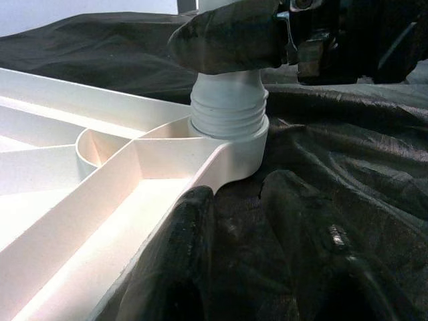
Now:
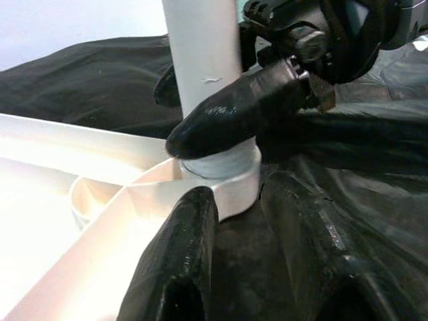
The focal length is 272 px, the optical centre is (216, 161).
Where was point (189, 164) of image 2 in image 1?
[196, 122]
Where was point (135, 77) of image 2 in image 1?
[142, 50]
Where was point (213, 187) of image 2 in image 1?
[221, 149]
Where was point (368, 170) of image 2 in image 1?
[372, 152]
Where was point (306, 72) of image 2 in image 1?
moved
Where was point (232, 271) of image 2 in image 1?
[233, 235]
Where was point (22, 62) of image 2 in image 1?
[26, 27]
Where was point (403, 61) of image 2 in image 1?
hidden
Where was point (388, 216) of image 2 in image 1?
[391, 195]
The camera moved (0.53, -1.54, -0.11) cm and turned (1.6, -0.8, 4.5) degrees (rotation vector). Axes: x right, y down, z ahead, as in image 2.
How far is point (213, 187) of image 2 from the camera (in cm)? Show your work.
In image 1: (221, 149)
Lens distortion: small
Corrected for the turn = (221, 149) rotated by (-1.6, 0.8, -4.5) degrees = (224, 156)
Shift in y = 156 - 187 = -31 px
Pixels from centre = 156 - 161 = -5 px
Depth = (focal length · move down - pixels from centre · move ahead) / shift = (272 · (-1.54) - (-5) · (-0.11)) / (-31) = (-418.88 - 0.55) / (-31) = -419.43 / (-31) = 13.5 cm
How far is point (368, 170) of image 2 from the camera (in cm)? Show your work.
In image 1: (372, 152)
Lens distortion: small
Corrected for the turn = (372, 152) rotated by (-1.6, 0.8, -4.5) degrees = (376, 147)
Shift in y = 147 - 170 = -23 px
Pixels from centre = 147 - 161 = -14 px
Depth = (focal length · move down - pixels from centre · move ahead) / shift = (272 · (-1.54) - (-14) · (-0.11)) / (-23) = (-418.88 - 1.54) / (-23) = -420.42 / (-23) = 18.3 cm
